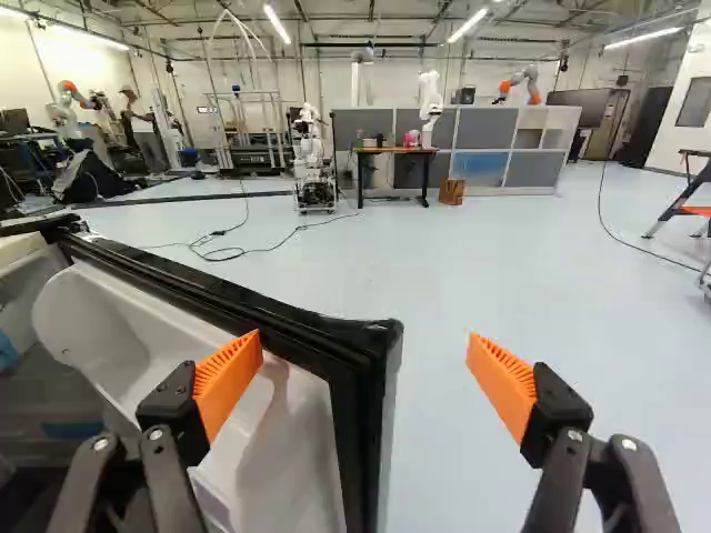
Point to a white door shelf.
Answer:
(144, 344)

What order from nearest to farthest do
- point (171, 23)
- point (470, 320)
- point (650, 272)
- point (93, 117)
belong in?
point (470, 320), point (650, 272), point (93, 117), point (171, 23)

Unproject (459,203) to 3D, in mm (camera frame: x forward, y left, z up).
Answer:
(3691, -1290, 1028)

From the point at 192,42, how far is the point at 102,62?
6.759 ft

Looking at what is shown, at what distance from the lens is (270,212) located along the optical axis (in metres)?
3.362

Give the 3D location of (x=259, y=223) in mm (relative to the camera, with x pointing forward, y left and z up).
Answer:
(2977, 1205, 605)

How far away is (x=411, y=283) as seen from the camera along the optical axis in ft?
5.982

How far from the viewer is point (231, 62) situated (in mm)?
6342

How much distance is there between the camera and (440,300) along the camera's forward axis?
1642mm

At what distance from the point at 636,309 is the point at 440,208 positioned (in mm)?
2335

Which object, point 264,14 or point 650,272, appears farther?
point 264,14

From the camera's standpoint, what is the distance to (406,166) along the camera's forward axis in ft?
12.387

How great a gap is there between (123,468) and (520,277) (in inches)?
85.10

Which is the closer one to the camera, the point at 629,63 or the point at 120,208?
the point at 120,208

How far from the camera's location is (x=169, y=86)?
653.4 cm

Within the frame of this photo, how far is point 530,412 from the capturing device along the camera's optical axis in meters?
0.115

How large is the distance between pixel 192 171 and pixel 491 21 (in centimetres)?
775.7

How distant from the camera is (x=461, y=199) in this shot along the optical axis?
12.152 ft
